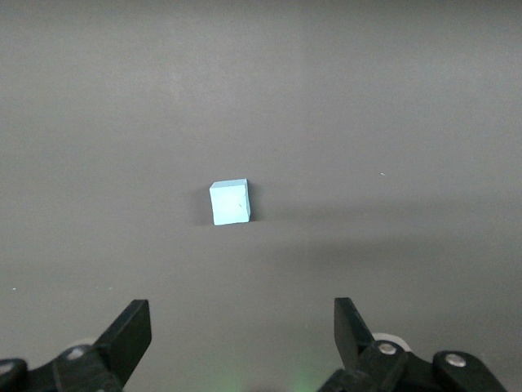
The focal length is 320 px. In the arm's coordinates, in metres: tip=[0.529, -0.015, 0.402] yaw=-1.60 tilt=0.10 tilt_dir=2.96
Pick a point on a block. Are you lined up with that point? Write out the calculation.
Block: at (229, 195)
Going straight down, the gripper lands at: (261, 191)
Offset right in the picture ≈ -0.049 m
Offset up in the picture ≈ 0.004 m
Picture right, in the arm's axes = (cos(yaw), sin(yaw)) = (cos(-1.60), sin(-1.60)) = (-0.029, -1.000)
Picture up, in the arm's axes = (-sin(yaw), cos(yaw)) = (1.000, -0.029)
Move = offset right × picture right + offset up × picture up = -0.049 × (-0.029, -1.000) + 0.004 × (1.000, -0.029) = (0.005, 0.049) m
New position = tip + move = (0.529, -0.015) + (0.005, 0.049) = (0.534, 0.034) m
Distance to move = √(0.005² + 0.049²) = 0.049 m
Lined up (within 0.02 m)? 0.049 ≥ 0.02, so no
